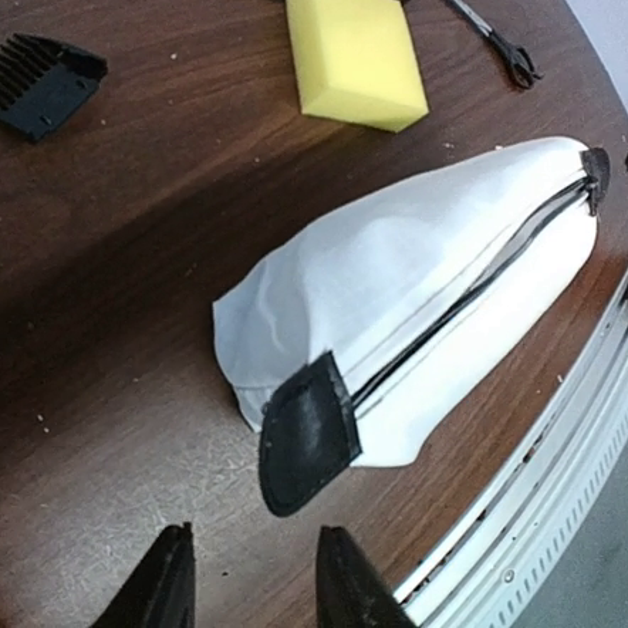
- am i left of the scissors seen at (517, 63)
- Yes.
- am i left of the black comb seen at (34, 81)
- No.
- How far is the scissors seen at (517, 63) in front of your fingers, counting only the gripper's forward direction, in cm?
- About 34.0 cm.
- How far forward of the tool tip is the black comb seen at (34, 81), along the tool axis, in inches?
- About 5.8 in.
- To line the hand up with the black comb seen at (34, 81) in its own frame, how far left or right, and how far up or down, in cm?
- Left: 10.2 cm, up: 10.1 cm.
